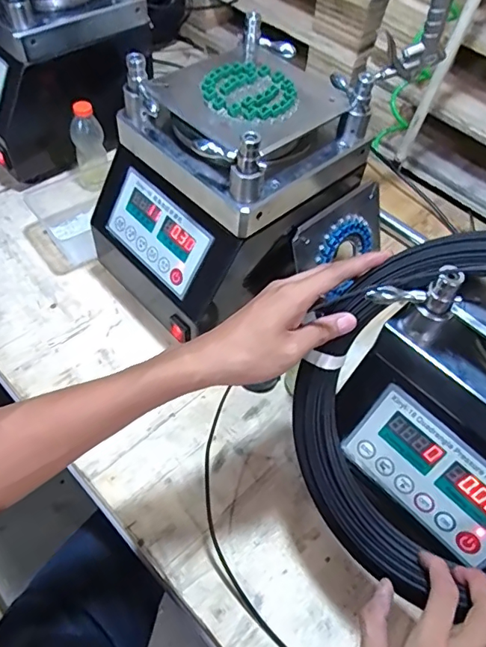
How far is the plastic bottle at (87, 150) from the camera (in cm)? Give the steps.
Edge pixels: (81, 100), (96, 191)
Physical size ≈ 14.6 cm
Size in the image = √((96 − 81)² + (191 − 100)²) = 92 px
Focal length ≈ 490 px
Distance = focal length × physical size ÷ size in the image = 490 × 14.6 ÷ 92 = 77.8 cm
